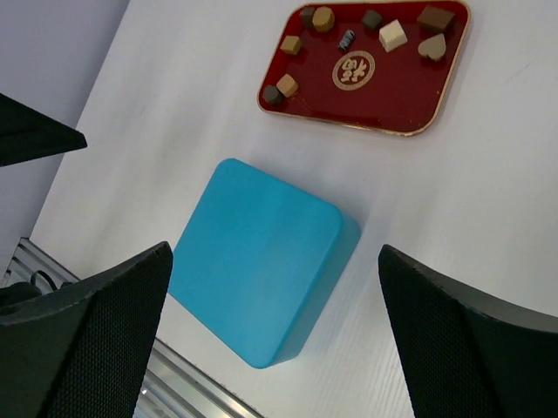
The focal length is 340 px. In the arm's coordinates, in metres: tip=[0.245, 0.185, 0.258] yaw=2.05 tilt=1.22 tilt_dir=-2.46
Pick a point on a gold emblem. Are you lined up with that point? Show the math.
Gold emblem: pixel (353, 70)
Spot straight below the gripper: (389, 286)
Offset right in the image ≈ -0.020 m
Offset up in the image ≈ 0.268 m
Image right, in the arm's axes = (cos(yaw), sin(yaw)) = (cos(2.05), sin(2.05)) = (-0.461, 0.887)
Image up, in the arm's axes = (-sin(yaw), cos(yaw)) = (-0.887, -0.461)
Move = offset right × image right + offset up × image up = -0.020 × (-0.461, 0.887) + 0.268 × (-0.887, -0.461) = (-0.228, -0.141) m
Target = tip + move = (0.245, 0.185) + (-0.228, -0.141) = (0.017, 0.044) m
Distance to move = √((-0.228)² + (-0.141)²) = 0.268 m
Lined up (within 0.02 m)? 0.268 ≥ 0.02, so no
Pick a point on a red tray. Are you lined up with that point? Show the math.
Red tray: pixel (399, 100)
Spot straight below the gripper: (389, 286)
Offset right in the image ≈ 0.031 m
Offset up in the image ≈ 0.208 m
Image right, in the arm's axes = (cos(yaw), sin(yaw)) = (cos(2.05), sin(2.05)) = (-0.461, 0.887)
Image up, in the arm's axes = (-sin(yaw), cos(yaw)) = (-0.887, -0.461)
Move = offset right × image right + offset up × image up = 0.031 × (-0.461, 0.887) + 0.208 × (-0.887, -0.461) = (-0.199, -0.068) m
Target = tip + move = (0.245, 0.185) + (-0.199, -0.068) = (0.046, 0.117) m
Distance to move = √((-0.199)² + (-0.068)²) = 0.210 m
Lined up (within 0.02 m)? 0.210 ≥ 0.02, so no
